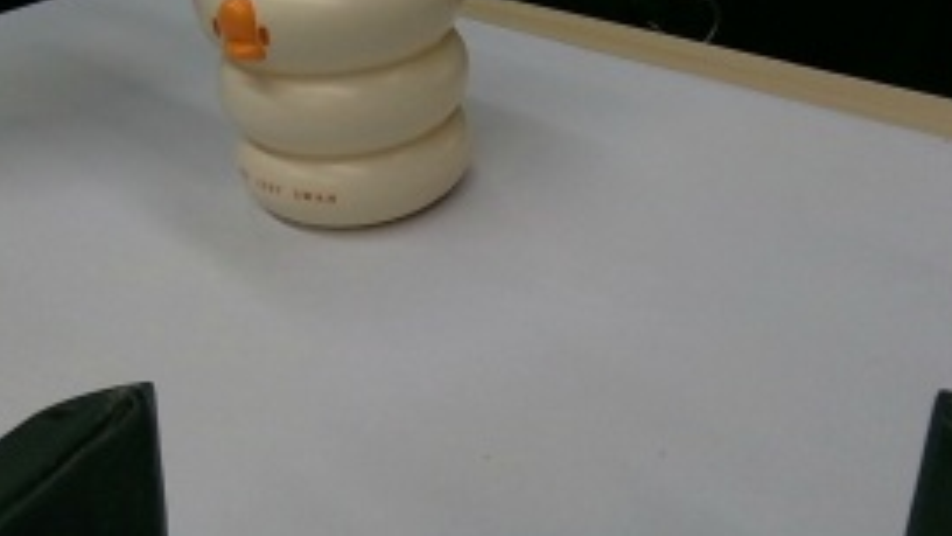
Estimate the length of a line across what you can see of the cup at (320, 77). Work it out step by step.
Real size ≈ 9.4 cm
Endpoints: (222, 82), (467, 72)
Apparent size = √((467 − 222)² + (82 − 72)²) = 245 px
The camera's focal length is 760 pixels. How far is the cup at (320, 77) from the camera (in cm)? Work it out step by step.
Depth = focal length × real size / apparent size = 760 × 9.4 / 245 = 29.2 cm
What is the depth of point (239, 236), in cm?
32.0
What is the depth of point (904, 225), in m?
0.299
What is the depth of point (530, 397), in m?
0.242
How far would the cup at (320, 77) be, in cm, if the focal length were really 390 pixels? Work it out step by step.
Depth = focal length × real size / apparent size = 390 × 9.4 / 245 = 15.0 cm
